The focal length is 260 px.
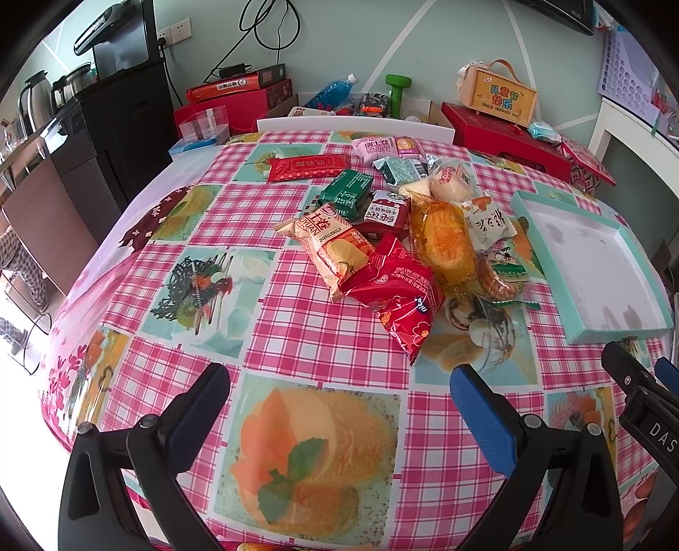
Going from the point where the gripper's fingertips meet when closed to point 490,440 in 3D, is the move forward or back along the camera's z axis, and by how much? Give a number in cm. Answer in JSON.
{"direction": "back", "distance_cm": 6.5}

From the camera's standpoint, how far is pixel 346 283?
17.5 cm

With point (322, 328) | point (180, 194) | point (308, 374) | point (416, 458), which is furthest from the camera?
point (180, 194)

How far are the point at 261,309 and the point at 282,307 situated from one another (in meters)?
0.019

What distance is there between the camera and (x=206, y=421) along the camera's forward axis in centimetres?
7.7

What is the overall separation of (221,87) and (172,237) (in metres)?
0.513

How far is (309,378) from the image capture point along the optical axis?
0.179 m

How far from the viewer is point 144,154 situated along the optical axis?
491mm

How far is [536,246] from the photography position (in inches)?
9.77

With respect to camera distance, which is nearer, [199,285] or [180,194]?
[199,285]

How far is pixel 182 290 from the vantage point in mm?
229

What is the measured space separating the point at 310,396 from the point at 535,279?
0.867 ft

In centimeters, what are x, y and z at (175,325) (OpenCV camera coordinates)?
(-15.0, 3.2, 20.4)

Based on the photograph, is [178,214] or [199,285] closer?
[199,285]

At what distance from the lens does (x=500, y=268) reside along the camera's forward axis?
0.212 meters

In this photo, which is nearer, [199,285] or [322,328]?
[322,328]

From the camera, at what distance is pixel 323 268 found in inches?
8.51

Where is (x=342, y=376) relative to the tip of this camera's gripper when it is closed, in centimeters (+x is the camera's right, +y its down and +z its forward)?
(0.3, 2.6, 4.9)

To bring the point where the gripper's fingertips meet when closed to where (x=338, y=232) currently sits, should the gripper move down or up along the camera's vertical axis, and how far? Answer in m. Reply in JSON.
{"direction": "up", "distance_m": 0.084}

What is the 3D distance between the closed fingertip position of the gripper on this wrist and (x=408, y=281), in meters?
0.070

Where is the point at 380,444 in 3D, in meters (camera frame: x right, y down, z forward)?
(0.028, 0.101, 0.148)

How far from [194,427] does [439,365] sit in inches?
6.65

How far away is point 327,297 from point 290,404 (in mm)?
94

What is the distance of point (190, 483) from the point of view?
0.125 meters

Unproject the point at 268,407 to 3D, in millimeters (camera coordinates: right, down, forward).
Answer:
(-49, 82, 166)

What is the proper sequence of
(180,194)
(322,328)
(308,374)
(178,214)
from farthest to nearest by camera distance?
1. (180,194)
2. (178,214)
3. (322,328)
4. (308,374)

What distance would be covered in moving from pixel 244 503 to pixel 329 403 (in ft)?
0.318
